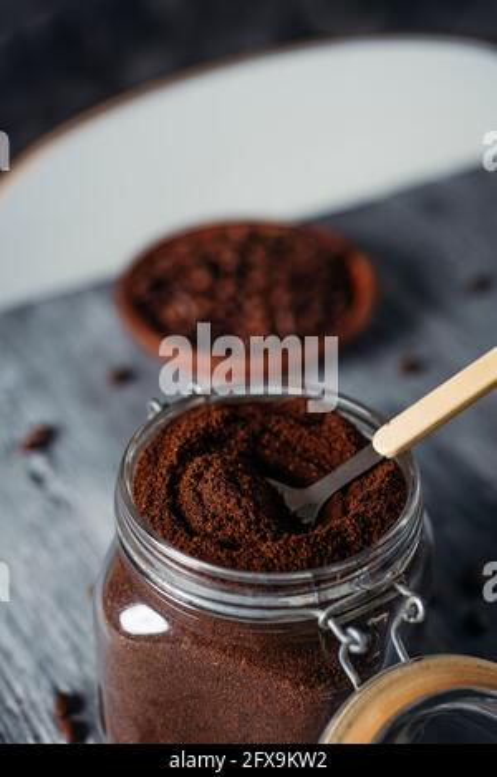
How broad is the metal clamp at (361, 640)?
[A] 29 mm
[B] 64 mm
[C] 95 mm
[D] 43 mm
A
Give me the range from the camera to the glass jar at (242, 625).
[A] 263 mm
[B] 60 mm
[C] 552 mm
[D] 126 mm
C
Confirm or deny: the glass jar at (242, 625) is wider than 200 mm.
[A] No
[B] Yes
A
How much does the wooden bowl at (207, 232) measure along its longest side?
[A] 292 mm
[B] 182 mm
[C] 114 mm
C
